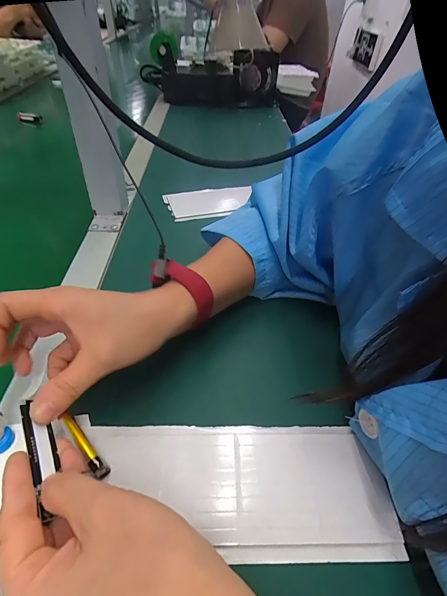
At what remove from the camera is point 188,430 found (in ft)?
0.784

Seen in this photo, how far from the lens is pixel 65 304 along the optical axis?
0.711 ft

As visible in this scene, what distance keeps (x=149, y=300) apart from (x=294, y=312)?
159 mm

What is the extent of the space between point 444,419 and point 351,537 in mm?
94

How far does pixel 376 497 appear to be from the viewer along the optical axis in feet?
0.699

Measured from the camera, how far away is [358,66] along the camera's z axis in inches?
63.24

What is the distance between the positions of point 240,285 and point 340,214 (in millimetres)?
107

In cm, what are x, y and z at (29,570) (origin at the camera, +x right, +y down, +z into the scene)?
(-7.9, 11.1, 13.5)

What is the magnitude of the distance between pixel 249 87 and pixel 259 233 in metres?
0.753

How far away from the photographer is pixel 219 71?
0.851 m

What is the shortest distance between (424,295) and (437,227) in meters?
0.039

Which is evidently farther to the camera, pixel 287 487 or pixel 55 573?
pixel 287 487

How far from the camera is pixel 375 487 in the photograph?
0.713ft

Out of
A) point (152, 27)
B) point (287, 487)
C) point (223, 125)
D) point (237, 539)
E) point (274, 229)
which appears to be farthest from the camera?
point (152, 27)

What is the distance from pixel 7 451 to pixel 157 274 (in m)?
0.163

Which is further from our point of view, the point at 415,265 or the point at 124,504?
the point at 415,265

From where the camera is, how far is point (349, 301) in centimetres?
29.3

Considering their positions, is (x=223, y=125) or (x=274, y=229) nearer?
(x=274, y=229)

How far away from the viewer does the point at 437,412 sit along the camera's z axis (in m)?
0.169

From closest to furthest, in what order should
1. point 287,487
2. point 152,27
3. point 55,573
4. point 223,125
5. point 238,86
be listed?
point 55,573, point 287,487, point 223,125, point 238,86, point 152,27

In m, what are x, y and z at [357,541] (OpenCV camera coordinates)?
(0.080, 0.144, 0.196)

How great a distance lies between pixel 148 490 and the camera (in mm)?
209

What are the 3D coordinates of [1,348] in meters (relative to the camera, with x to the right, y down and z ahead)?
(-0.144, 0.033, 0.215)
